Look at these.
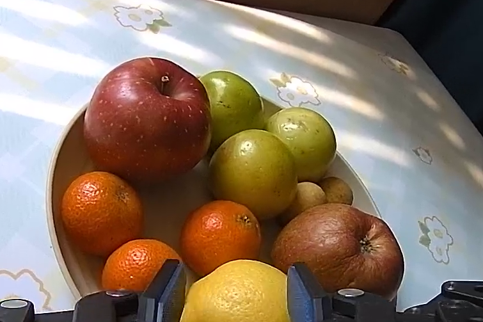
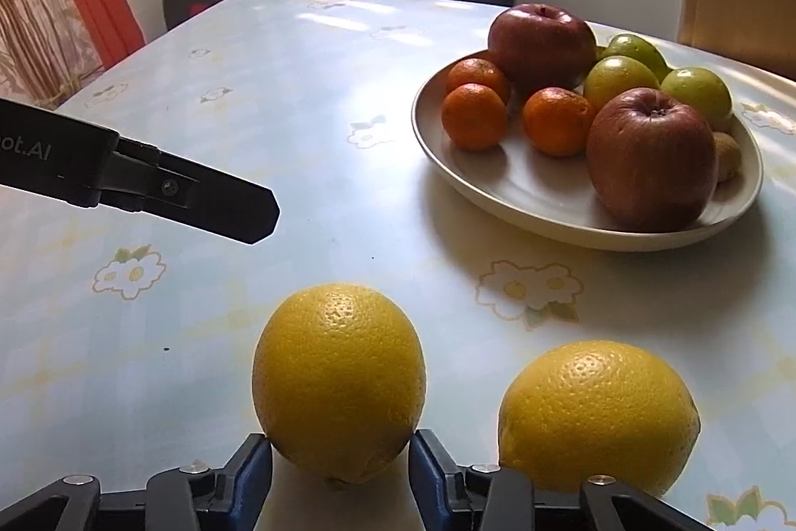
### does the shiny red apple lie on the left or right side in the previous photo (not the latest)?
left

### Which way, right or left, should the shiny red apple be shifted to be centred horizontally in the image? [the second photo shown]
left

